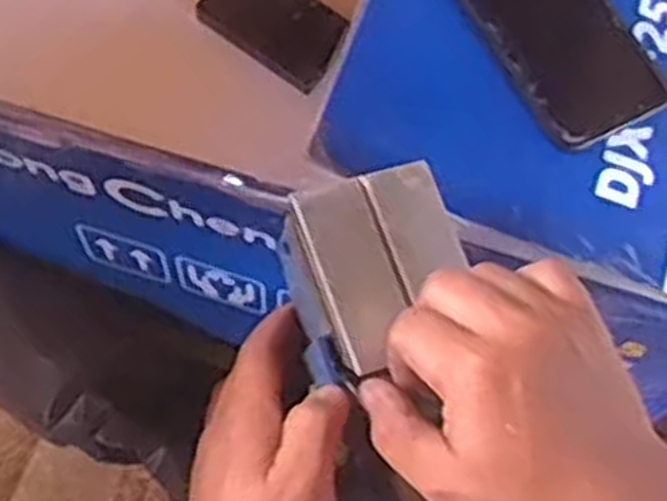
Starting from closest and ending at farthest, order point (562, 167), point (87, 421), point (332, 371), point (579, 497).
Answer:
1. point (579, 497)
2. point (332, 371)
3. point (562, 167)
4. point (87, 421)

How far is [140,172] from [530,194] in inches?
8.57

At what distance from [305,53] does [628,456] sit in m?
0.278

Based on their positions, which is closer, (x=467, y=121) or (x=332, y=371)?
(x=332, y=371)

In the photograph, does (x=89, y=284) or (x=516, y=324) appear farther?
(x=89, y=284)

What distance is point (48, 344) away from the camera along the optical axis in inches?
30.22

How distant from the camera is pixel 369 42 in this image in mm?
542

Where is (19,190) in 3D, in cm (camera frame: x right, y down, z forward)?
(-20.9, -4.0, 67.4)

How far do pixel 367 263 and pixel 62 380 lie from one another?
37.7 cm

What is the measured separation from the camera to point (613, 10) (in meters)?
0.581

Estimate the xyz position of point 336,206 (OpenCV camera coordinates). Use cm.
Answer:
(0.1, -2.1, 47.8)

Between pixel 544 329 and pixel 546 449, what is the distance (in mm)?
47

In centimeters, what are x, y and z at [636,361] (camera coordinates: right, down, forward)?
(17.1, 6.3, 59.7)

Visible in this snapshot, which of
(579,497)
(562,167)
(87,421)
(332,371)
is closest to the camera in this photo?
(579,497)

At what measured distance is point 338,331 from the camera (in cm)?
46.4

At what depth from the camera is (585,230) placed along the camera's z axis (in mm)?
535

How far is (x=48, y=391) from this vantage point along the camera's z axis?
0.771 m

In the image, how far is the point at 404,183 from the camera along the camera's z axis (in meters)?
0.493

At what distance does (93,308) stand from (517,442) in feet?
1.629

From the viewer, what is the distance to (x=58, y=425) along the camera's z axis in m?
0.778

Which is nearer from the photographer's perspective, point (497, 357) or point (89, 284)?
point (497, 357)

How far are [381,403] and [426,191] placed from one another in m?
0.112

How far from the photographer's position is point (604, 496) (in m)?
0.389
